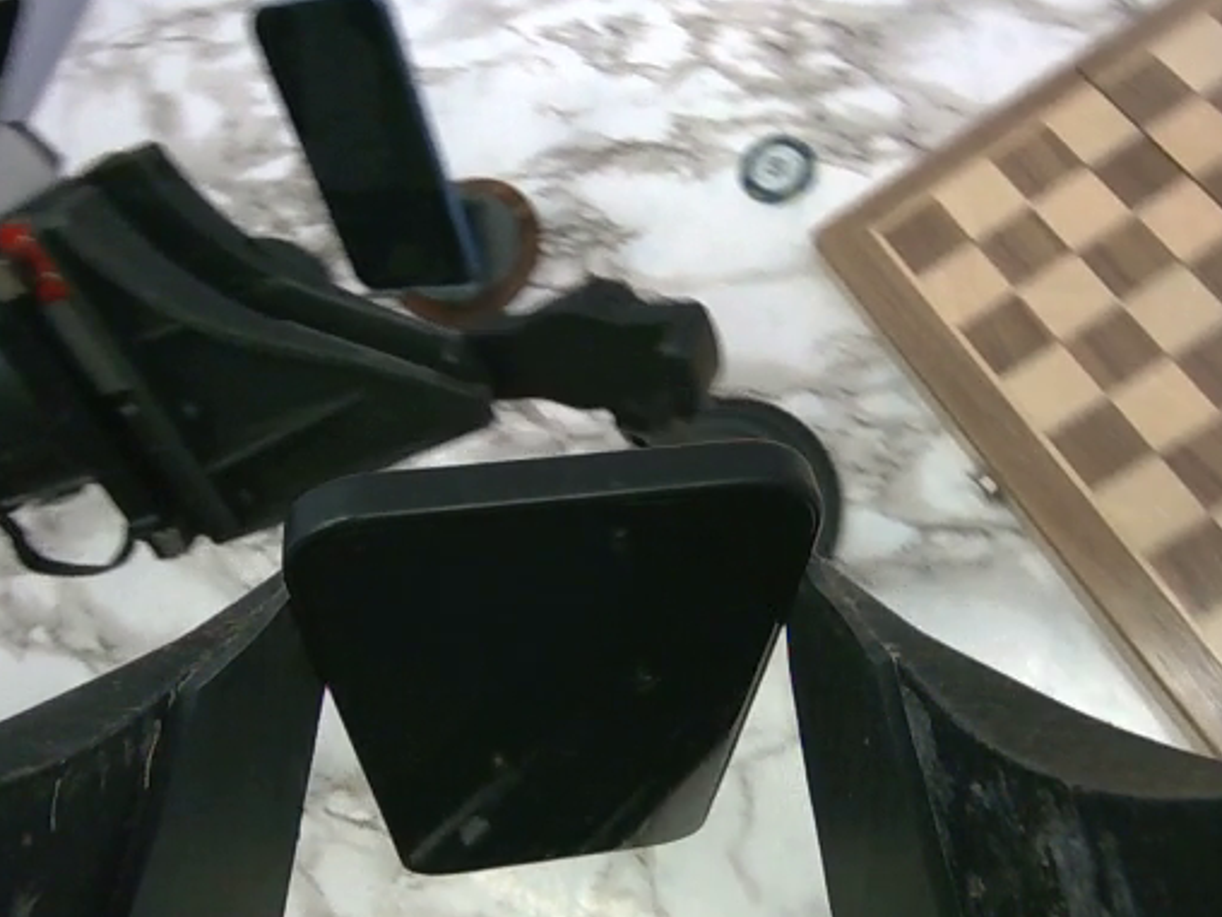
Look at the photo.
Q: If this image were split down the middle into two tiles, which tile would hold the phone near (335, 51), right or left?
A: left
Q: If the phone slid into the poker chip near (778, 162), which way would the poker chip near (778, 162) get knocked from the camera's view, right or left?
A: right
